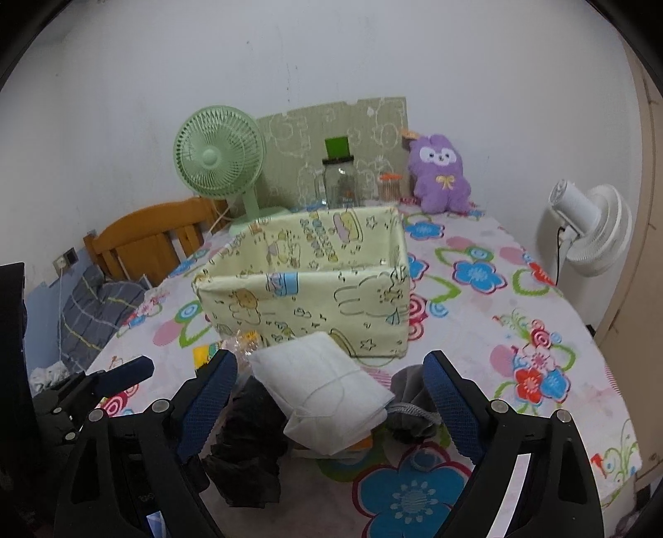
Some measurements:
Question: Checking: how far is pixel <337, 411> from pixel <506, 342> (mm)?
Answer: Approximately 195 mm.

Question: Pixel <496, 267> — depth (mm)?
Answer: Approximately 323 mm.

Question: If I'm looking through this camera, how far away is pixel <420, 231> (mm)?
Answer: Approximately 455 mm.

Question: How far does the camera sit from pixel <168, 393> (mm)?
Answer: Approximately 227 mm.

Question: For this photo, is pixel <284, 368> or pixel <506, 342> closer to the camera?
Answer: Pixel <284, 368>.

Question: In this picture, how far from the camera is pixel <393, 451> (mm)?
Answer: Approximately 156 mm.

